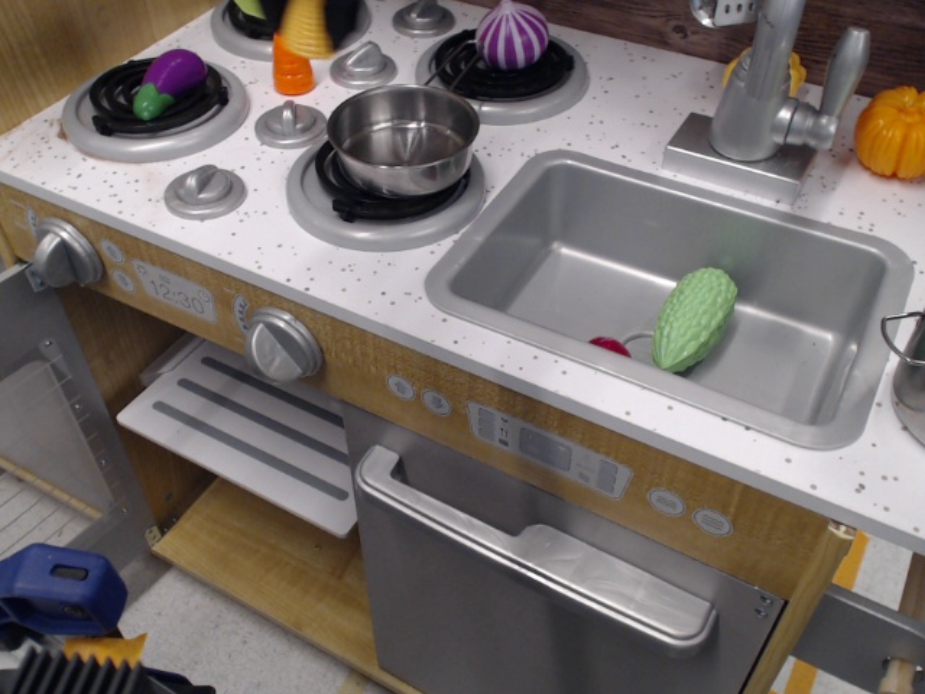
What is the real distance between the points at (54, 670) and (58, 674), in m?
0.002
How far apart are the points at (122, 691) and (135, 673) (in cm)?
5.5
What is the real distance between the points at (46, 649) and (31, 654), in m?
0.005
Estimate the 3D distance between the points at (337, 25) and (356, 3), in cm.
2.3
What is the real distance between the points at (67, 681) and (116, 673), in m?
0.01
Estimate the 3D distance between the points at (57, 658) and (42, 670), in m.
0.005
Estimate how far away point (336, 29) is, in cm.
53.2
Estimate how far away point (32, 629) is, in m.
0.28
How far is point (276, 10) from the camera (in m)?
0.55
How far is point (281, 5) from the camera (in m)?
0.55
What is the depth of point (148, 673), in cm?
26.4
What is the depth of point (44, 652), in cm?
26.9
